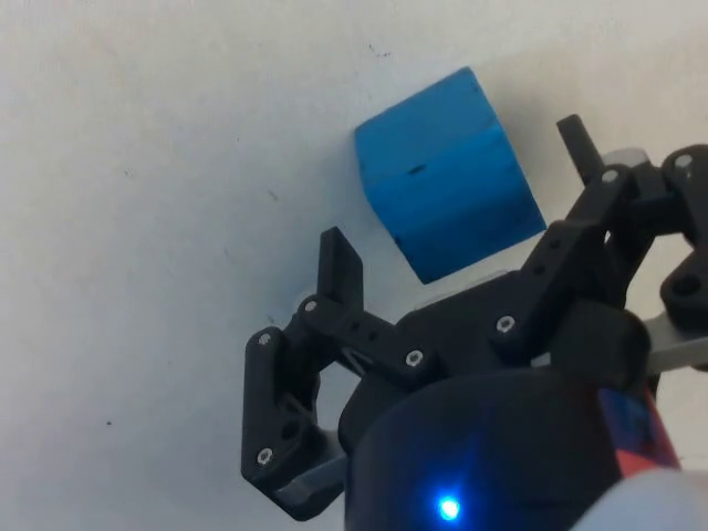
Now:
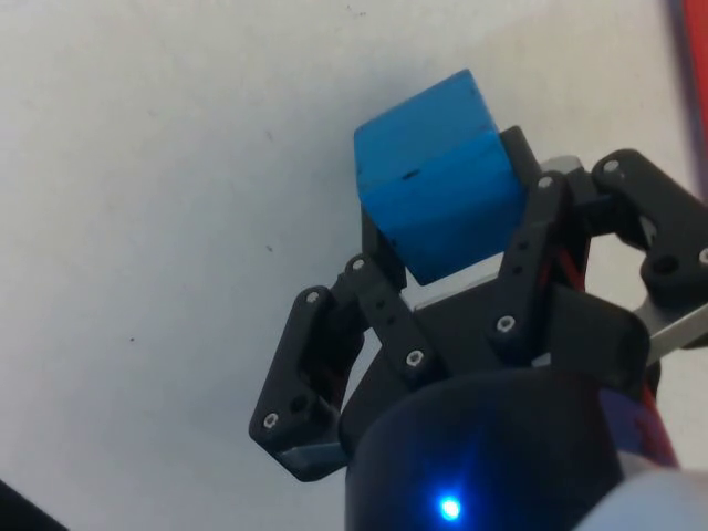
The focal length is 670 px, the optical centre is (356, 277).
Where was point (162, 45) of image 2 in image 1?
[140, 97]
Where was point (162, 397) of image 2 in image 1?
[145, 480]
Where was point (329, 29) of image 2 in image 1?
[346, 74]
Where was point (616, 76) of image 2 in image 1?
[683, 121]
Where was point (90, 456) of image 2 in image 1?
out of view
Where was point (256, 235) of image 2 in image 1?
[255, 305]
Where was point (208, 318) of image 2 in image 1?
[199, 395]
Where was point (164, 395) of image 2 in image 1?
[148, 477]
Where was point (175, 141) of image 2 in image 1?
[158, 205]
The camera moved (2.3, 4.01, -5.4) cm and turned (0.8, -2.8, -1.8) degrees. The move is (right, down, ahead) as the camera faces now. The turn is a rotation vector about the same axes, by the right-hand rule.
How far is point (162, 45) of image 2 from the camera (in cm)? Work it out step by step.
Same point in image 1: (140, 97)
Lens distortion: small
Without the rotation = (140, 97) rotated by (-0.8, 2.8, 1.8) degrees = (182, 103)
Shift in y = 103 - 45 = 58 px
Pixels from centre = 103 - 277 = -174 px
Depth = (focal length · move down - pixels from centre · move ahead) / shift = (670 · 4.01 - (-174) · (-5.4)) / 58 = (2686.7 - 939.6) / 58 = 1747.1 / 58 = 30.1 cm
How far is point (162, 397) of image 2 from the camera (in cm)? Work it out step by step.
Same point in image 1: (145, 480)
Lens distortion: small
Without the rotation = (145, 480) rotated by (-0.8, 2.8, 1.8) degrees = (173, 481)
Shift in y = 481 - 397 = 84 px
Pixels from centre = 481 - 277 = 204 px
Depth = (focal length · move down - pixels from centre · move ahead) / shift = (670 · 4.01 - 204 · (-5.4)) / 84 = (2686.7 - (-1101.6)) / 84 = 3788.3 / 84 = 45.1 cm
